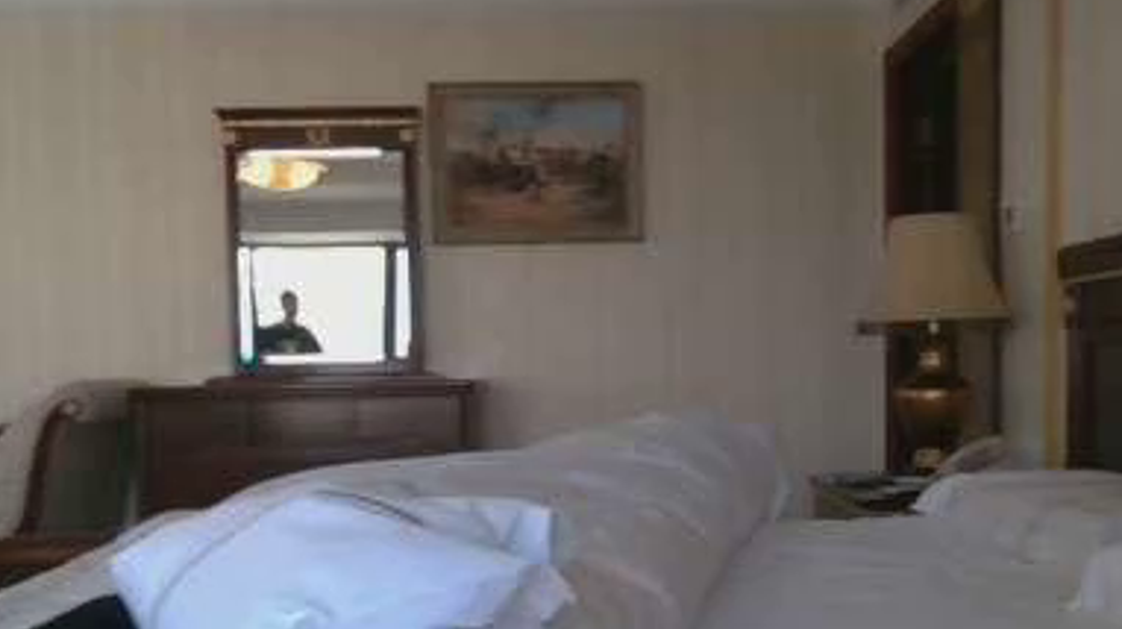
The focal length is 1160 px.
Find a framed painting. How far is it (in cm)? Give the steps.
Location: (533, 160)
Opposite edges: (433, 163), (641, 163)
Size in pixels = 641 − 433 = 208 px
Real size ≈ 78.9 cm
Depth = focal length × real size / size in pixels = 1160 × 78.9 / 208 = 440.0 cm
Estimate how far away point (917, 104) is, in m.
4.322
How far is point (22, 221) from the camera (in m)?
4.280
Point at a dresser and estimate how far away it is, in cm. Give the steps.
Location: (218, 436)
Opposite edges: (136, 453), (474, 415)
Size in pixels = √((474 − 136)² + (453 − 415)²) = 340 px
Real size ≈ 114.5 cm
Depth = focal length × real size / size in pixels = 1160 × 114.5 / 340 = 390.6 cm
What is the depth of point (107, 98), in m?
4.276
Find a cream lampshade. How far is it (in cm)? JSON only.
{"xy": [938, 277], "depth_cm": 311.2}
